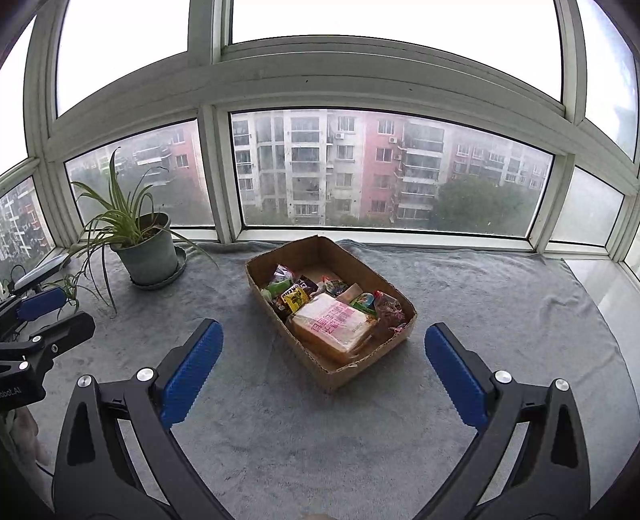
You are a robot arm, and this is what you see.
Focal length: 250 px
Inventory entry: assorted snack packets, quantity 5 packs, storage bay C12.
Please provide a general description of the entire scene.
An open container of assorted packaged items rests on a fabric-covered surface beside a curved bank of windows, with a potted plant to the left. Multi-storey residential buildings and trees are visible outside. Black robotic jaws with padded inner faces extend into the foreground.
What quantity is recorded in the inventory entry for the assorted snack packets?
5 packs
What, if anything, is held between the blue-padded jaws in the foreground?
Nothing.
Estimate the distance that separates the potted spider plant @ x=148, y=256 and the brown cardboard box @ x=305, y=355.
35.7 cm.
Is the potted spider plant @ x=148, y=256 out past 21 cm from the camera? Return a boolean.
True
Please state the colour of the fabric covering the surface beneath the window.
The fabric is grey.
